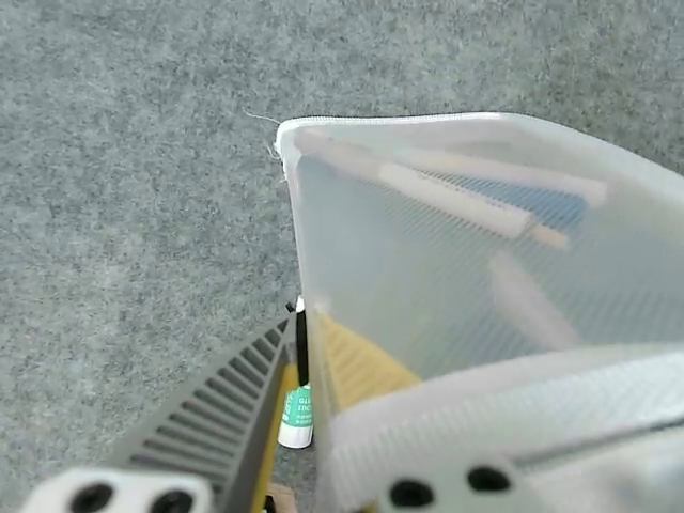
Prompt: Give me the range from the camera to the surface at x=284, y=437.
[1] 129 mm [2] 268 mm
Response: 2

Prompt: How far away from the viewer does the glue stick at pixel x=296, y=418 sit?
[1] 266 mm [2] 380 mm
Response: 1

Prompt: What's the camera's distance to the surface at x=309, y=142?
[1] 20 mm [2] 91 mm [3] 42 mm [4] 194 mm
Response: 4

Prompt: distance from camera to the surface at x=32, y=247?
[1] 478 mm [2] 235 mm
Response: 2

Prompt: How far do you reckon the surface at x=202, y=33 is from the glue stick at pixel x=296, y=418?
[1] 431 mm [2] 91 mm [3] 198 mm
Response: 3

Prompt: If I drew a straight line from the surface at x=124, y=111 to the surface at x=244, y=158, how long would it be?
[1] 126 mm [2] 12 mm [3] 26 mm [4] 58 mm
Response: 4

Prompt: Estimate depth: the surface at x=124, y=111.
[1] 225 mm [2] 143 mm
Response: 1

